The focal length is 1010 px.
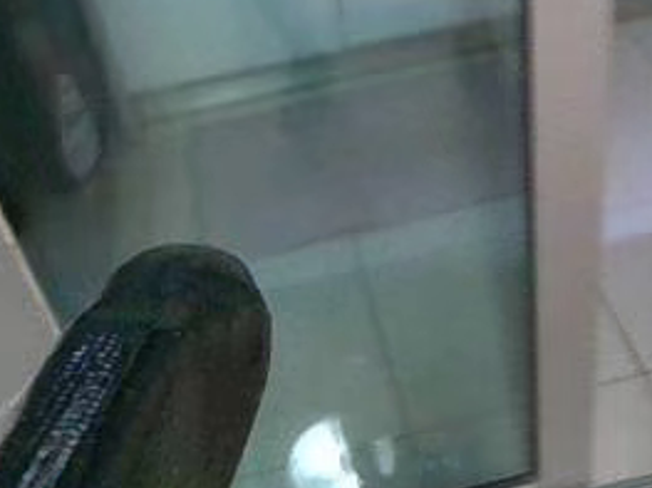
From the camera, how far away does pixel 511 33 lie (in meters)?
0.66

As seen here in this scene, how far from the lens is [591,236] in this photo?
77.1cm

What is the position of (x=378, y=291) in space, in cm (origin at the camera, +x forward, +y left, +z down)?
(81.2, -4.2, 3.7)

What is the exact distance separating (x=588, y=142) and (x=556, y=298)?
5.88 inches

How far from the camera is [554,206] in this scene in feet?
2.47

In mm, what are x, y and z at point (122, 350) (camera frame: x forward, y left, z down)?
(76, 15, 8)

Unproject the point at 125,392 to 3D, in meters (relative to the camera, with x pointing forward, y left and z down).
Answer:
(0.073, 0.014, 0.010)

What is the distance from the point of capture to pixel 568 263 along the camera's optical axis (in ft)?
2.58

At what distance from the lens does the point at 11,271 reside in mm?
635

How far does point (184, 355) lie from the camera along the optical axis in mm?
81

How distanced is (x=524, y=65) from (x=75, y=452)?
0.63m

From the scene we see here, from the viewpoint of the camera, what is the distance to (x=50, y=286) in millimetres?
715

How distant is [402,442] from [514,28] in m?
0.41

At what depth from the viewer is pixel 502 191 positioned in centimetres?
76.1

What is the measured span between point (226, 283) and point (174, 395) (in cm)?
1.8

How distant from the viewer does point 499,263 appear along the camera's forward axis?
801mm
